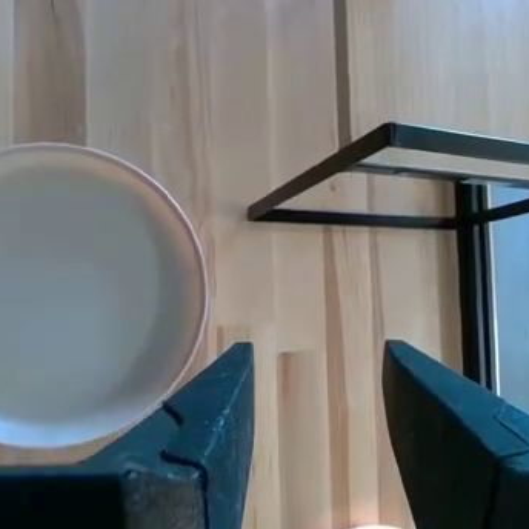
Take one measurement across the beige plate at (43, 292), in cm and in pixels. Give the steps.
Physical size ≈ 18.8 cm
Opposite edges: (0, 148), (82, 441)
Size in the image = √((82 − 0)² + (441 − 148)²) = 304 px
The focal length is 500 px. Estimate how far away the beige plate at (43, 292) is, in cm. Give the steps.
Distance from the camera = focal length × physical size ÷ size in the image = 500 × 18.8 ÷ 304 = 30.9 cm
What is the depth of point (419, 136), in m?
0.223
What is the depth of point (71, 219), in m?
0.327
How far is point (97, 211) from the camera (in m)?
0.334
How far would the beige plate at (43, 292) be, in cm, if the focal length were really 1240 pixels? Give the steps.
Distance from the camera = focal length × physical size ÷ size in the image = 1240 × 18.8 ÷ 304 = 76.7 cm
